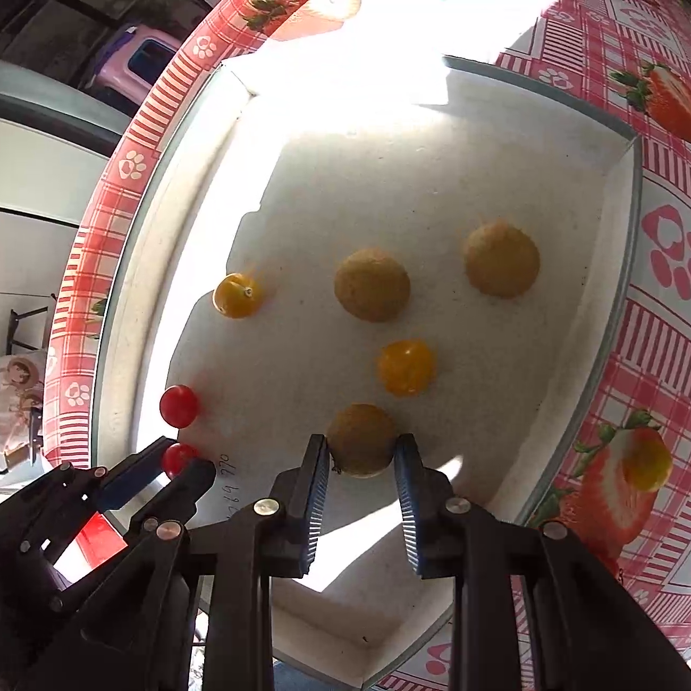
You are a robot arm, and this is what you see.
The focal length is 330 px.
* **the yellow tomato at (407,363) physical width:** 2.0 cm.
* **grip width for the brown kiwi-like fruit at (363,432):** 2.5 cm.
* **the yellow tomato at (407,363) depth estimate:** 11.2 cm.
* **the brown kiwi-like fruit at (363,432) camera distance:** 11.5 cm.
